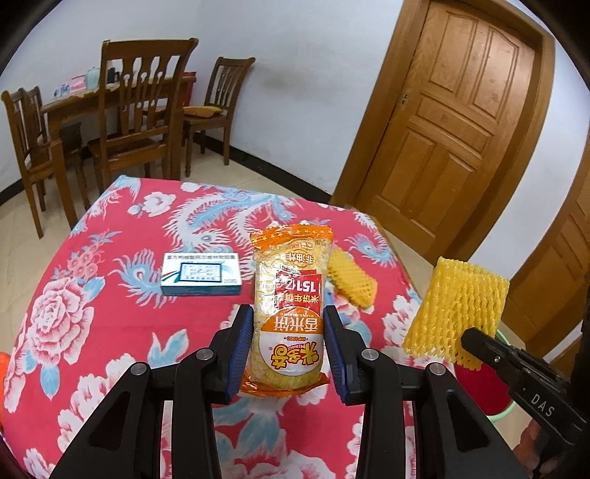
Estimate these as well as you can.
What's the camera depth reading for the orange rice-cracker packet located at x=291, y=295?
Around 11.4 centimeters
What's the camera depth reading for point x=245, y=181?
Around 160.8 centimeters
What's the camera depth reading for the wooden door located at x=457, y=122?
Around 95.0 centimeters
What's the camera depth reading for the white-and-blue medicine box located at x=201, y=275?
Around 23.3 centimeters
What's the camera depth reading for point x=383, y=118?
Around 114.7 centimeters
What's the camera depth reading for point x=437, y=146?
Around 111.6 centimeters
